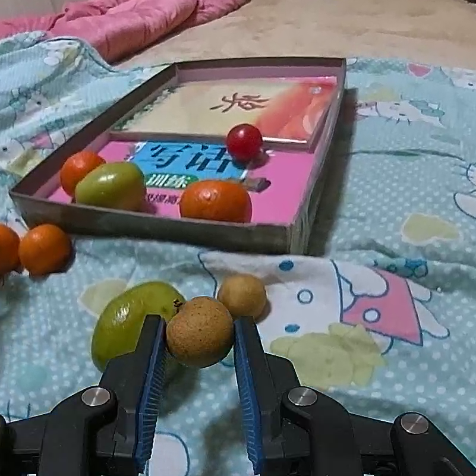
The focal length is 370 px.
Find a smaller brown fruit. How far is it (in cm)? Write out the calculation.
Position in the image: (241, 296)
Edge pixels: (217, 295), (267, 297)
Span in the image = √((267 - 217)² + (297 - 295)²) = 50 px
True span ≈ 2.3 cm
Depth = focal length · true span / span in the image = 370 · 2.3 / 50 = 17.0 cm
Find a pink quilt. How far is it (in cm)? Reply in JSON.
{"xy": [151, 10], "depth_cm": 79.0}
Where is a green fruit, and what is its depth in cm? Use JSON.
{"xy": [127, 325], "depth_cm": 15.2}
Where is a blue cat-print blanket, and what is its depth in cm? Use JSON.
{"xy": [448, 331], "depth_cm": 13.0}
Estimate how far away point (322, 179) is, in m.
0.223
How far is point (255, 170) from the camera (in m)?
0.271
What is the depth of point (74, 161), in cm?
27.1
